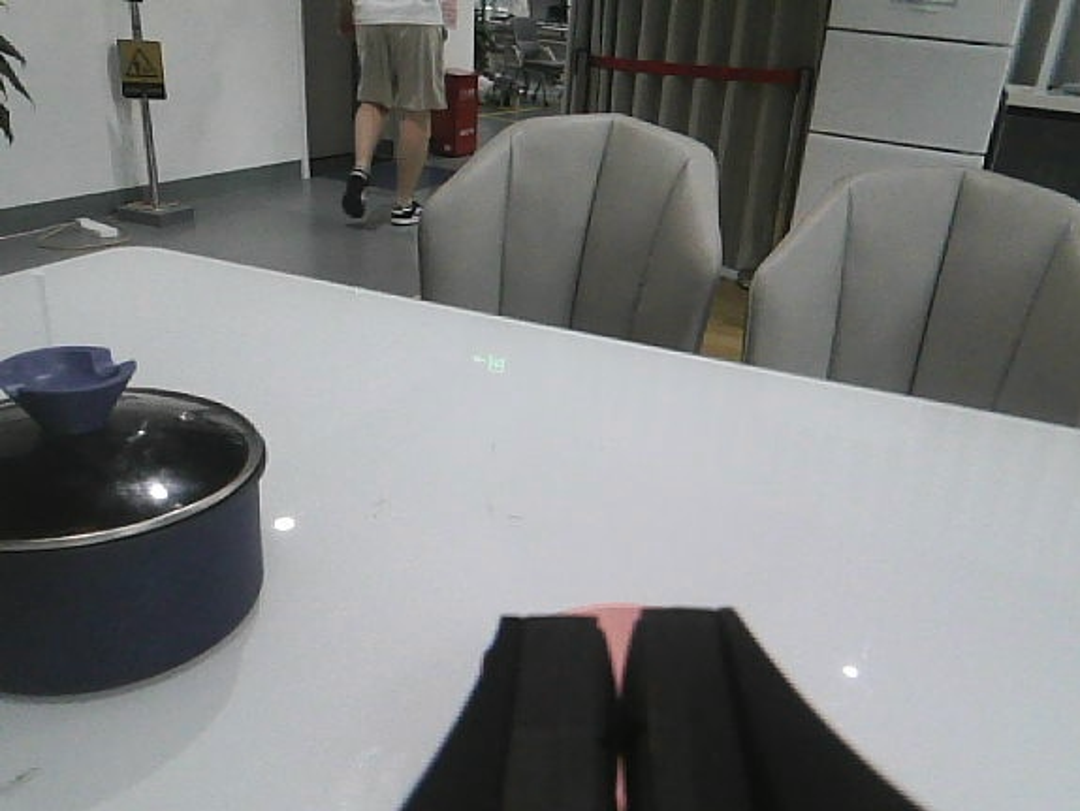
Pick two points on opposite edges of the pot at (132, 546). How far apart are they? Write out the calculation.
Real size ≈ 15.5 cm
Edges: (132, 362), (132, 680)
Size in the image = 680 − 362 = 318 px
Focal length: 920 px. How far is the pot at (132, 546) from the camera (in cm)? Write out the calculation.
Depth = focal length × real size ÷ size in the image = 920 × 15.5 ÷ 318 = 44.8 cm
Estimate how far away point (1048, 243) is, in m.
1.216
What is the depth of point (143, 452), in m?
0.468
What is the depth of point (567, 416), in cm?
79.1
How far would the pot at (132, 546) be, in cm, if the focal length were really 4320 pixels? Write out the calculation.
Depth = focal length × real size ÷ size in the image = 4320 × 15.5 ÷ 318 = 210.6 cm
